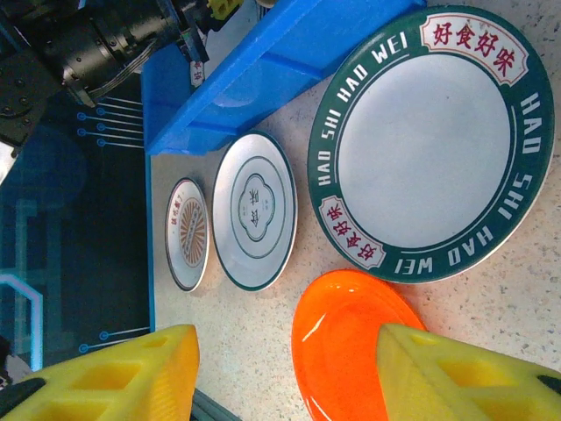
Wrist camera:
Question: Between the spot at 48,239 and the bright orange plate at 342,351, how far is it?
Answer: around 66.3 centimeters

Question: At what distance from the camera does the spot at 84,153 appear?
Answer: around 74.9 centimeters

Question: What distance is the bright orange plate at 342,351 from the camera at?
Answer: around 29.2 centimeters

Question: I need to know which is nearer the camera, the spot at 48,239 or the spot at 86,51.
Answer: the spot at 86,51

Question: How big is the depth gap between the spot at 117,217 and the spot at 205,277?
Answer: around 25.1 centimeters

